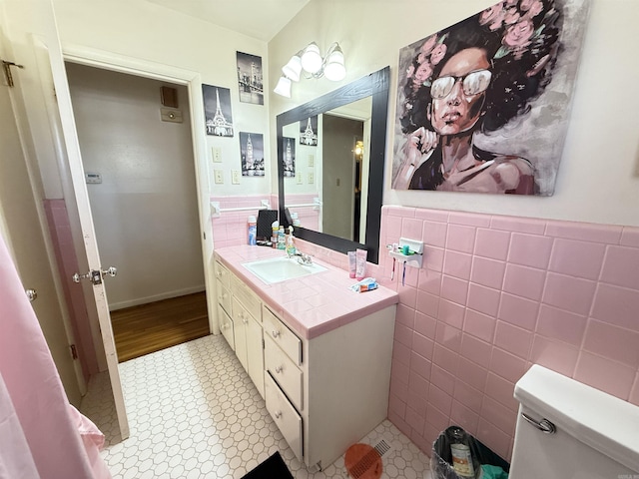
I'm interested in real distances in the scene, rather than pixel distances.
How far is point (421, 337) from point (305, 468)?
0.83 meters

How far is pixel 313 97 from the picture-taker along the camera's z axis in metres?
1.68

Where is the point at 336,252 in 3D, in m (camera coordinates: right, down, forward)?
(0.12, 0.09, 1.67)

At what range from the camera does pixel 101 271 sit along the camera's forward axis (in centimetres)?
117

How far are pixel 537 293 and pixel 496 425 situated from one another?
570 millimetres

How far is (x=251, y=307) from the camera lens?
4.79 feet

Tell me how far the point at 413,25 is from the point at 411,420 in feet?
6.12

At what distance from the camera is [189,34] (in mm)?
1788

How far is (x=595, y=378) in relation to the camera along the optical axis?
756mm

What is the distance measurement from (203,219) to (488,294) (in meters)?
1.98

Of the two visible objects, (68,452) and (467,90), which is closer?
(68,452)

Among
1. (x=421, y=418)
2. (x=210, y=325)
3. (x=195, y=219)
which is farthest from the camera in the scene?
(x=195, y=219)

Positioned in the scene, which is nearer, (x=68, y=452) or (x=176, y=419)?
(x=68, y=452)

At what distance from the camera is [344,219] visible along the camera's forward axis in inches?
63.1

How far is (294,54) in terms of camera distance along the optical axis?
5.82ft

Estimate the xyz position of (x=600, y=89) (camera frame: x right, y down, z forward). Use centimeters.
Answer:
(77, -41, 69)

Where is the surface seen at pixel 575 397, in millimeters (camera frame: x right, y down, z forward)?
(726, 449, 719)

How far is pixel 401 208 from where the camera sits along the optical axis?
3.99ft

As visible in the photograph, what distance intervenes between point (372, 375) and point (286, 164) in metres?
1.61

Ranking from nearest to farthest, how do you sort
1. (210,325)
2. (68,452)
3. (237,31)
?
1. (68,452)
2. (237,31)
3. (210,325)

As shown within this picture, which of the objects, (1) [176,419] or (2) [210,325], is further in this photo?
(2) [210,325]

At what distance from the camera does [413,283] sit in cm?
120

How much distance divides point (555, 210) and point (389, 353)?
0.95m
